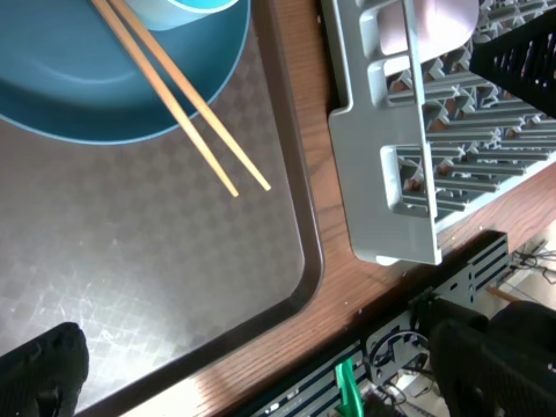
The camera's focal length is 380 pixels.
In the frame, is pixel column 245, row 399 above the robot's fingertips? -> No.
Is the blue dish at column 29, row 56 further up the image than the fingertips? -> Yes.
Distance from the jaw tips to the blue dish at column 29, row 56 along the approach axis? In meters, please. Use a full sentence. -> Depth-wise, along the approach, the blue dish at column 29, row 56 lies in front of the fingers by 0.184 m.
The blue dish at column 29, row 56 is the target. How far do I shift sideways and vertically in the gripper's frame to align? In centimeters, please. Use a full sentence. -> The alignment correction needed for the blue dish at column 29, row 56 in the gripper's own frame is 14.3 cm left and 5.5 cm up.
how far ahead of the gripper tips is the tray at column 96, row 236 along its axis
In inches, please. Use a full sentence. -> The axial distance from the jaws to the tray at column 96, row 236 is 6.5 in.
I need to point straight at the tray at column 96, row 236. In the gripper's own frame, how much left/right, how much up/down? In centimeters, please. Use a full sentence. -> To center the tray at column 96, row 236 on the tool axis, the gripper moves 11.5 cm left and 6.7 cm down.
